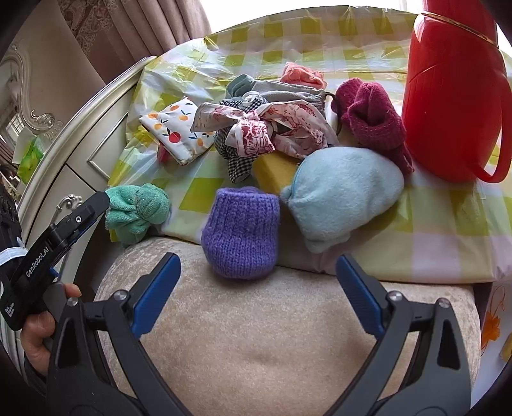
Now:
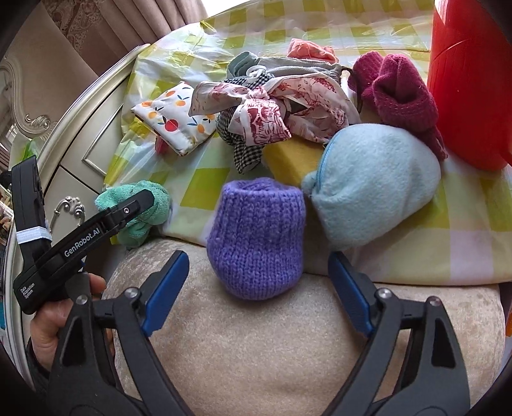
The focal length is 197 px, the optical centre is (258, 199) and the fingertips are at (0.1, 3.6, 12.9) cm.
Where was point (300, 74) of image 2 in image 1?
[286, 101]
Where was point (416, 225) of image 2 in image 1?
[383, 229]
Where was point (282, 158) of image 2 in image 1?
[267, 172]
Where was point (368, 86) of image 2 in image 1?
[346, 111]
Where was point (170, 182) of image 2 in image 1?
[170, 188]
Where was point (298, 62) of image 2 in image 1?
[288, 87]
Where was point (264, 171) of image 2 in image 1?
[252, 181]
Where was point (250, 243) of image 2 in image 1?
[233, 231]
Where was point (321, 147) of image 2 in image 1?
[299, 163]
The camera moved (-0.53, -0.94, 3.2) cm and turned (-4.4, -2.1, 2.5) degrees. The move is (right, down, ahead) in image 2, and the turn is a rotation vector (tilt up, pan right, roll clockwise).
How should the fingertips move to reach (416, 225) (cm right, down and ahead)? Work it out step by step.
Match in image 1: (383, 229)
Lens distortion: too large to triangulate
Estimated depth: about 11.5 cm
Right of the camera: about 12.2 cm
Down from the camera: about 2.0 cm
From the fingertips = (right, down, depth) - fingertips = (12.2, 2.0, 11.5) - (0.1, 3.6, 12.9) = (12.1, -1.6, -1.4) cm
If I closed now, would that point be between the fingertips? no
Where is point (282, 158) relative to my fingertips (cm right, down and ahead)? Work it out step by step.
Match in image 1: (267, 172)
Lens distortion: small
Without the rotation = (267, 172) rotated by (4.4, 2.1, -2.5) degrees = (273, 156)
Parallax in x = 273 - 282 = -9 px, too small to triangulate
Estimated depth: about 13.9 cm
Right of the camera = (x - centre x) * depth / focal length = (282 - 258) * 13.9 / 197 = 1.7 cm
Down from the camera = (y - centre y) * depth / focal length = (158 - 199) * 13.9 / 197 = -2.9 cm
From the fingertips = (right, down, depth) - fingertips = (1.7, -2.9, 13.9) - (0.1, 3.6, 12.9) = (1.6, -6.5, 1.0) cm
If I closed now, would that point be between the fingertips? no
